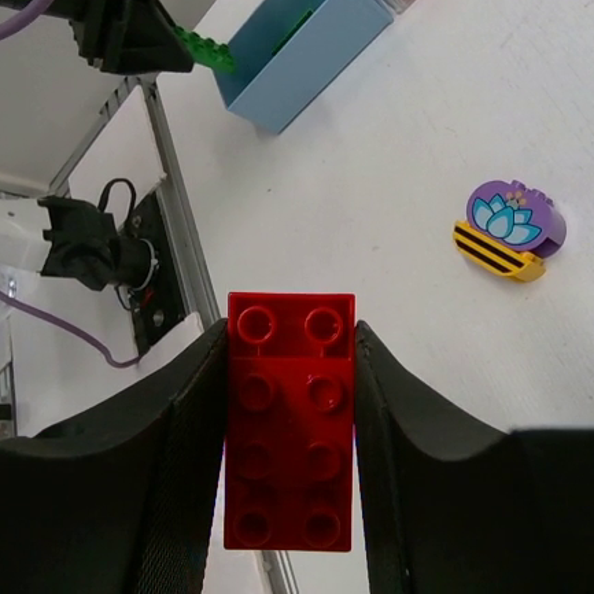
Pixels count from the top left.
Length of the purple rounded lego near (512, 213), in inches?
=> approx. 2.7 in
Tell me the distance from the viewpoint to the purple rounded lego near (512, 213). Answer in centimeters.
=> approx. 36.3 cm
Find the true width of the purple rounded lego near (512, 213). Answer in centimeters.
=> approx. 4.1 cm
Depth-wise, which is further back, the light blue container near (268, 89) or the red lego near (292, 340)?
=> the light blue container
